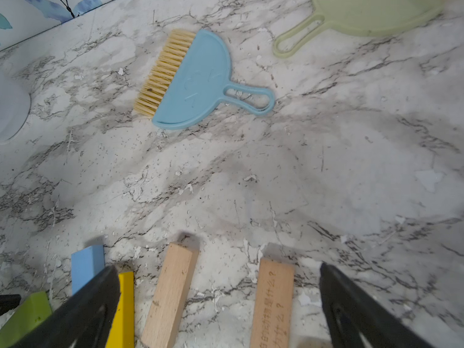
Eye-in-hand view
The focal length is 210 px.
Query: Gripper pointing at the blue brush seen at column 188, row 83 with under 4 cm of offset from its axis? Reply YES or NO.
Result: NO.
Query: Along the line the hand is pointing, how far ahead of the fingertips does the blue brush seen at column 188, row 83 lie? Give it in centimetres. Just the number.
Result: 18.7
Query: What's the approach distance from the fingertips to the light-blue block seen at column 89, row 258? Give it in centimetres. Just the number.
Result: 8.0
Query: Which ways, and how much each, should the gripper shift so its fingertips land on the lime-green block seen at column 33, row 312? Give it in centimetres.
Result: 17.8 to the left / 12.7 down / 5.6 forward
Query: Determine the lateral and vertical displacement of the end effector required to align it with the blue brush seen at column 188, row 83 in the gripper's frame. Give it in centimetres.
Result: 3.1 to the left / 5.5 up
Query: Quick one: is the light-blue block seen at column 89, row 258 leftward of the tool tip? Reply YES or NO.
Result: YES.
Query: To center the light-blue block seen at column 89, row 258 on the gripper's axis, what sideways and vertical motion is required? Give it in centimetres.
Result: 12.4 to the left / 8.4 down
